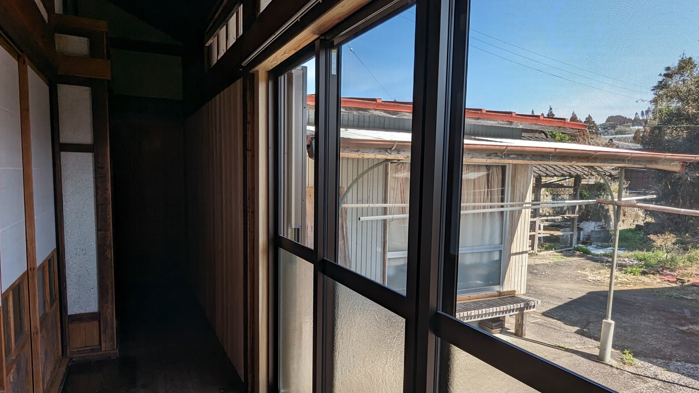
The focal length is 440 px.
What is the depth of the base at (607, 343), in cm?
438.0
